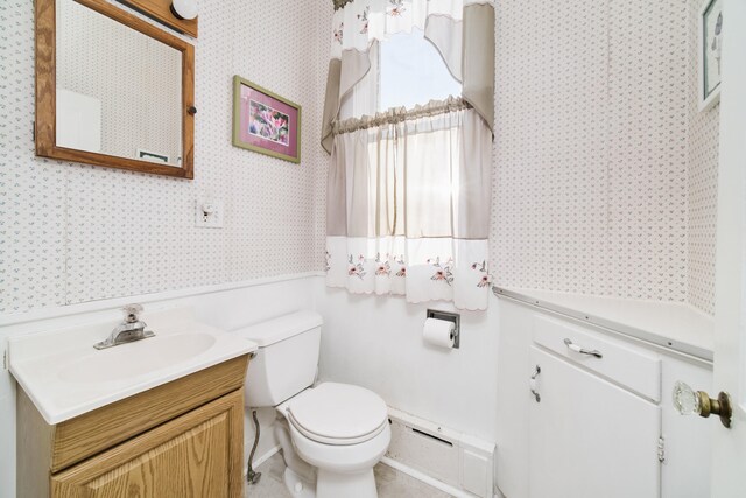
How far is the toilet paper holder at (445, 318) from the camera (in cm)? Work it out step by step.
Edges: (452, 311), (452, 348)
Actual span ~ 17.6 cm
Apparent span = 348 - 311 = 37 px
Focal length ~ 290 px
Depth = focal length * actual span / apparent span = 290 * 17.6 / 37 = 137.9 cm
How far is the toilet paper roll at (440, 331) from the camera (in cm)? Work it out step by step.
Edges: (422, 333), (454, 333)
Actual span ~ 15.3 cm
Apparent span = 454 - 422 = 32 px
Depth = focal length * actual span / apparent span = 290 * 15.3 / 32 = 138.7 cm
